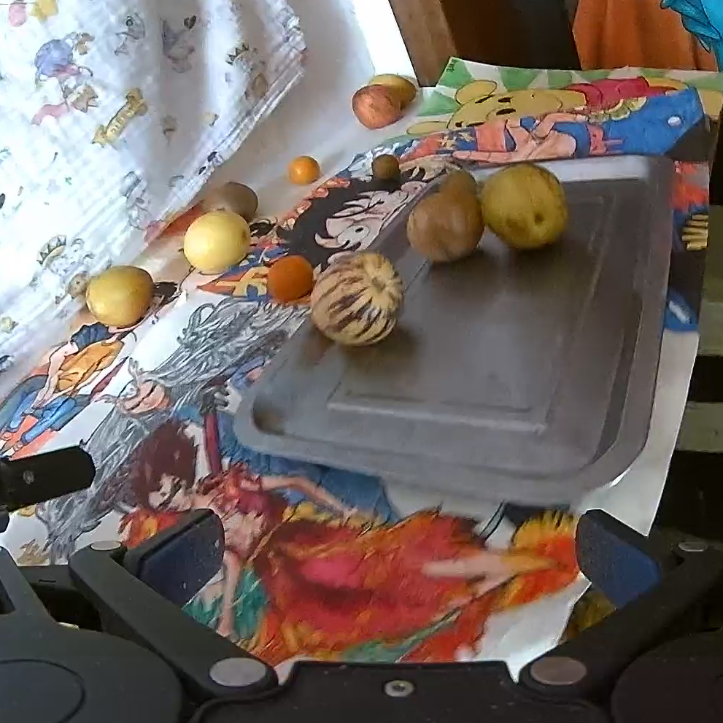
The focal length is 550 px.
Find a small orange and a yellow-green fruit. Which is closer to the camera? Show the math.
Small orange: pixel (290, 276), depth ~ 36.7 cm
Yellow-green fruit: pixel (524, 204), depth ~ 29.3 cm
Depths: 29.3 < 36.7
Closer to the camera: yellow-green fruit
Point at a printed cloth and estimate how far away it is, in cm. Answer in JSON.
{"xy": [34, 73], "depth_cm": 34.7}
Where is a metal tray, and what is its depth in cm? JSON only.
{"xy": [512, 382], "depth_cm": 24.9}
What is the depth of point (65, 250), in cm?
42.1
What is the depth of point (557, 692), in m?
0.051
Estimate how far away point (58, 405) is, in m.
0.380
